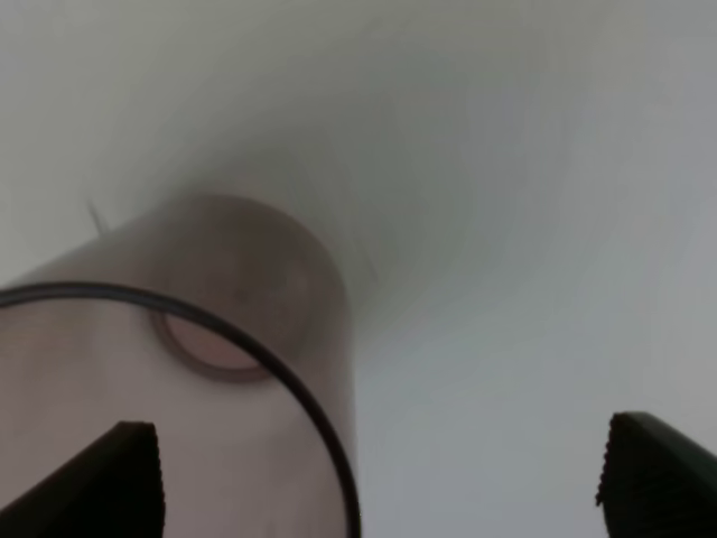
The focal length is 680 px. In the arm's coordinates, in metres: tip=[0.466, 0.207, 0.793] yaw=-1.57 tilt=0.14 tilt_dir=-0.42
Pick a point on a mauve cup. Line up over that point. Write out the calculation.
Mauve cup: at (87, 364)
Where the gripper would land: (363, 321)
Error right in the image ≈ -0.073 m
Error up in the image ≈ -0.010 m
Image right, in the arm's axes = (cos(yaw), sin(yaw)) = (cos(-1.57), sin(-1.57)) = (0.001, -1.000)
Image up, in the arm's axes = (-sin(yaw), cos(yaw)) = (1.000, 0.001)
Move = error right · image right + error up · image up = -0.073 · (0.001, -1.000) + (-0.010) · (1.000, 0.001) = (-0.010, 0.073) m
Goal = tip + move = (0.466, 0.207) + (-0.010, 0.073) = (0.456, 0.280) m
Distance to move = √((-0.010)² + 0.073²) = 0.074 m
Already lined up (within 0.02 m)? 0.074 ≥ 0.02, so no
